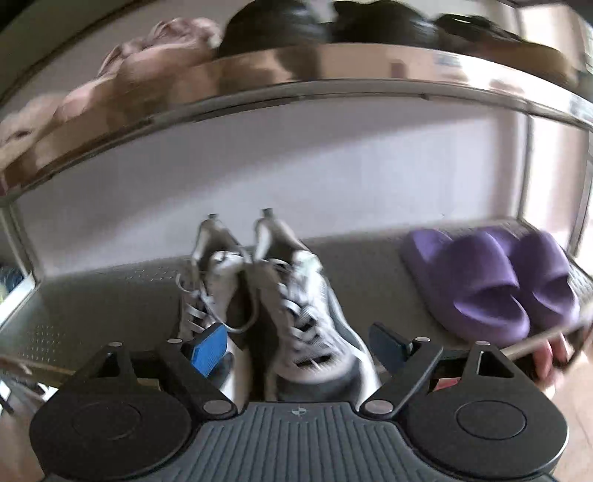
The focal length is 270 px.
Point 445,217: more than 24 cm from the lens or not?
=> Yes
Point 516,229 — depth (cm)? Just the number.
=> 46.6
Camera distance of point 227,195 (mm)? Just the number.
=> 480
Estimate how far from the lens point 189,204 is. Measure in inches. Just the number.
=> 19.0
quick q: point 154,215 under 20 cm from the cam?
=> No
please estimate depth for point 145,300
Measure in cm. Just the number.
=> 37.4
